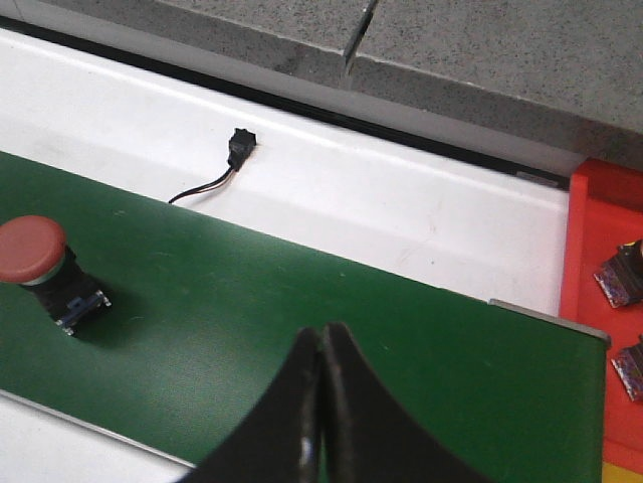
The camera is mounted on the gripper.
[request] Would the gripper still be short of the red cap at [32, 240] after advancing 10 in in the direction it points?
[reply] no
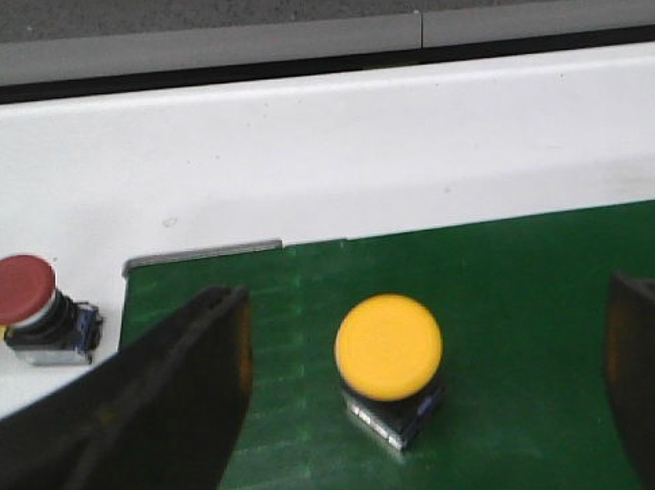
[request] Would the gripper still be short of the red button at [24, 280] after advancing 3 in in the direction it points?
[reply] yes
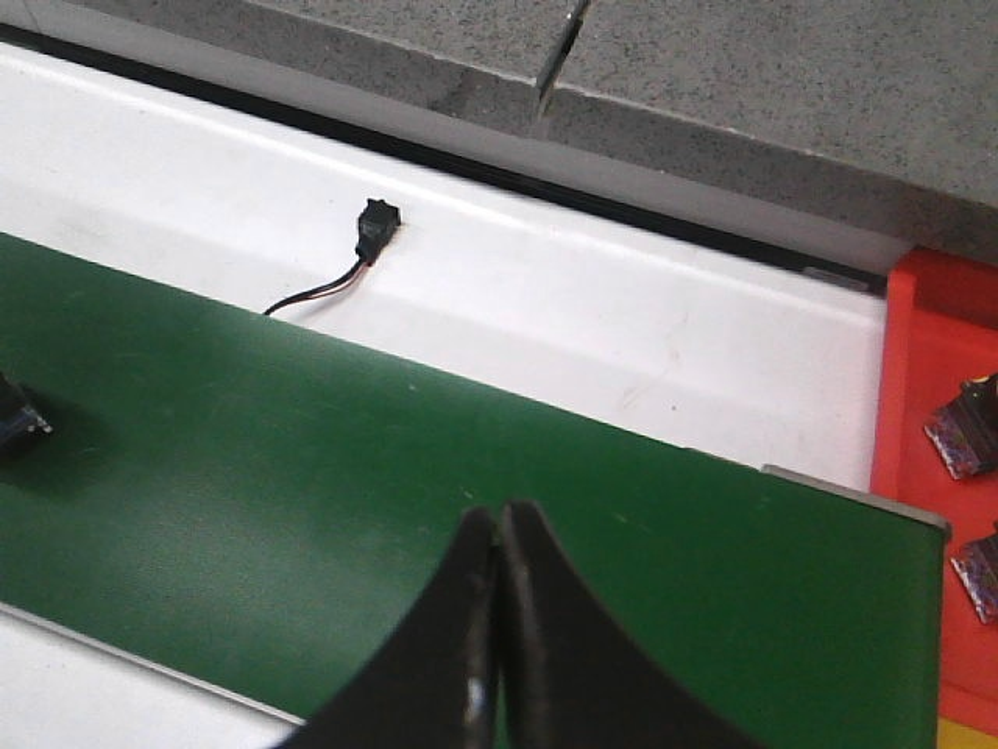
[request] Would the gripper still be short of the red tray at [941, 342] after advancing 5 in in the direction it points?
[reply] yes
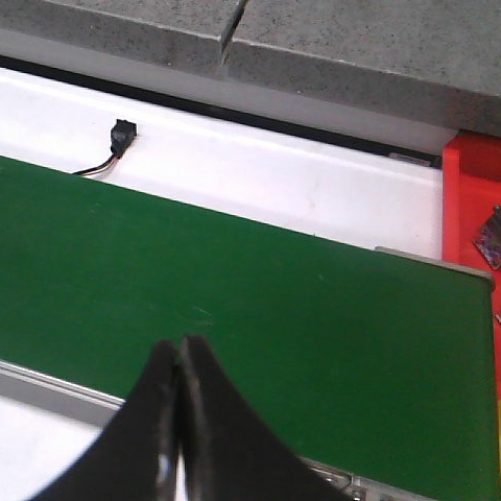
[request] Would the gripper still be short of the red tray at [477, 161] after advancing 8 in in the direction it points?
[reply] yes
